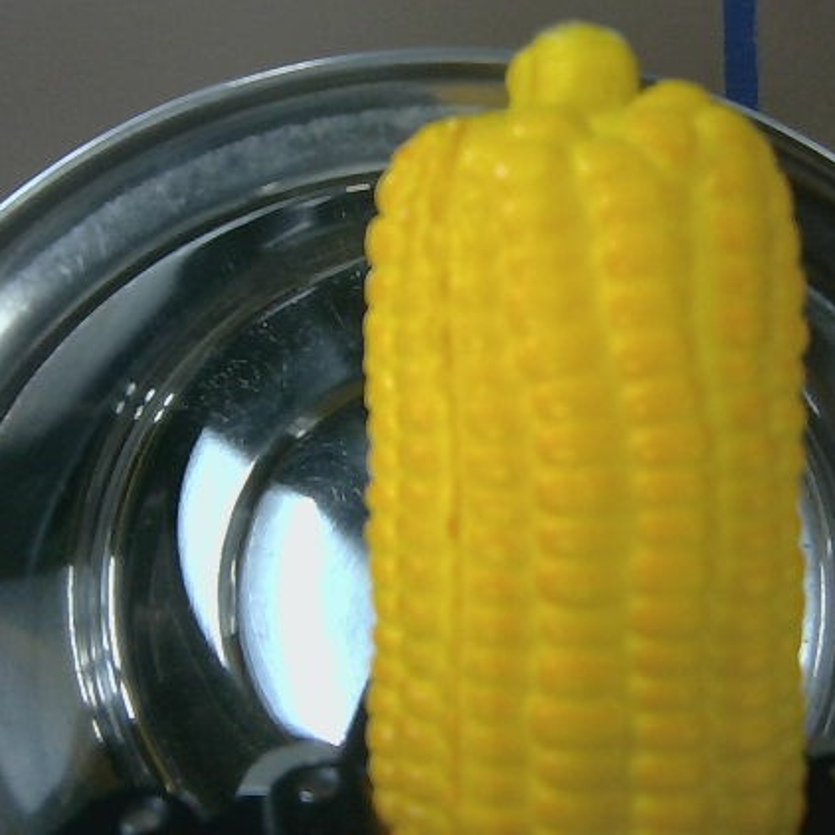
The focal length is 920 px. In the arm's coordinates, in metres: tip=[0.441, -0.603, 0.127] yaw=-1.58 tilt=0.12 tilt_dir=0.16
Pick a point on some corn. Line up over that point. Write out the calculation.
Corn: pixel (584, 329)
Going straight down, the gripper lands at: (528, 554)
Offset right in the image: about 0.003 m
Offset up in the image: about 0.061 m
Image right, in the arm's axes = (cos(yaw), sin(yaw)) = (cos(-1.58), sin(-1.58)) = (-0.009, -1.000)
Image up, in the arm's axes = (-sin(yaw), cos(yaw)) = (1.000, -0.009)
Move = offset right * image right + offset up * image up = 0.003 * (-0.009, -1.000) + 0.061 * (1.000, -0.009) = (0.061, -0.004) m
Target = tip + move = (0.441, -0.603) + (0.061, -0.004) = (0.502, -0.607) m
Distance to move = sqrt(0.061^2 + (-0.004)^2) = 0.061 m
Lined up to begin with (within 0.02 m)? 0.061 >= 0.02, so no
